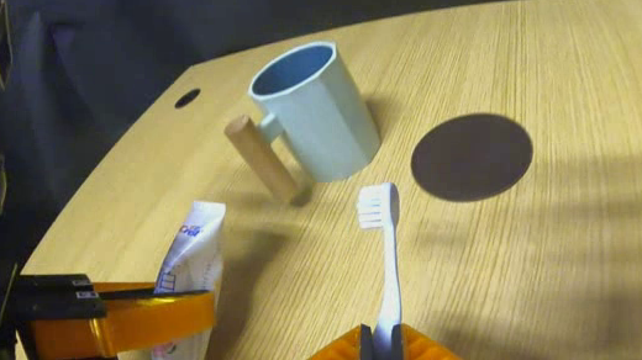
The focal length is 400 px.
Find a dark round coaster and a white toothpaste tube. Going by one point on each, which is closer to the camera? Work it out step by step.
Dark round coaster: at (473, 151), depth ≈ 28.8 cm
White toothpaste tube: at (193, 261), depth ≈ 21.3 cm
Compare the depths: 21.3 < 28.8
Closer to the camera: white toothpaste tube
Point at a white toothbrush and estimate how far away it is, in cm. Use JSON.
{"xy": [379, 197], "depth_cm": 16.8}
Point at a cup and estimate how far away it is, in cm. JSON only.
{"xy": [308, 99], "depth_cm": 26.0}
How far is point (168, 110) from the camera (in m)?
0.574
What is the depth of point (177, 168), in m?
0.430
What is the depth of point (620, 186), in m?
0.218
